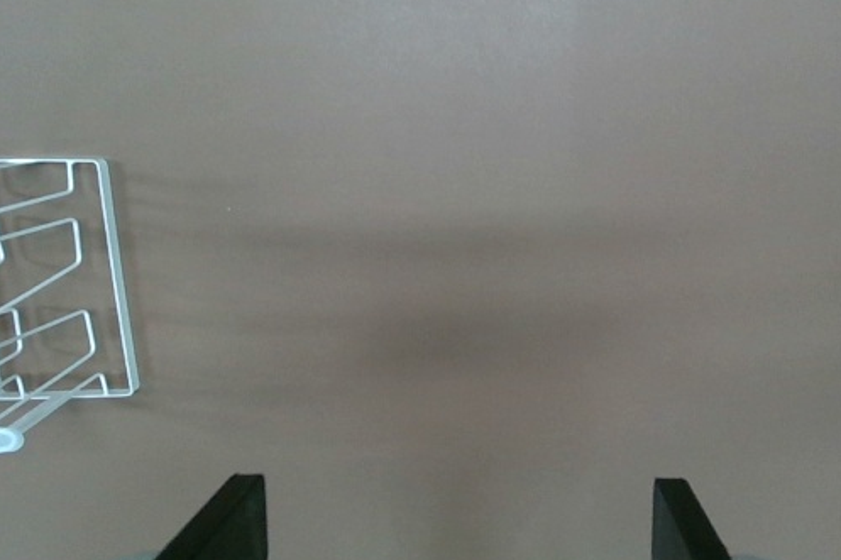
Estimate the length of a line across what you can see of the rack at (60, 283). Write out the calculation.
Physical size ≈ 23.3 cm
Edge pixels: (49, 158), (49, 415)
Size in the image = 415 - 158 = 257 px
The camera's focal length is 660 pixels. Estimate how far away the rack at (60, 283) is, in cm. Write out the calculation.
Distance = focal length * physical size / size in the image = 660 * 23.3 / 257 = 59.8 cm
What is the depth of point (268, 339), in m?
0.63
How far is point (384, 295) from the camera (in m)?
0.62
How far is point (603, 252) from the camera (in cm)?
61.9
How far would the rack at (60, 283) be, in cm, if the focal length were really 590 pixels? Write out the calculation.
Distance = focal length * physical size / size in the image = 590 * 23.3 / 257 = 53.5 cm
